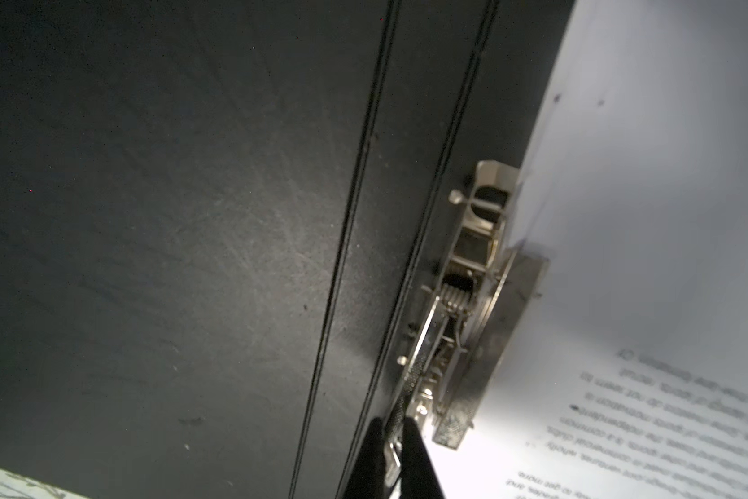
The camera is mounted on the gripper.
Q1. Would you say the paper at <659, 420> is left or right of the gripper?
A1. right

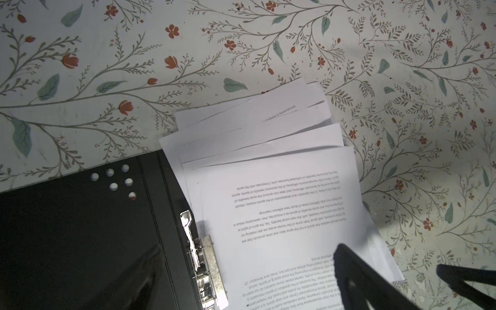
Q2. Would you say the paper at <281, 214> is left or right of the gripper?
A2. right

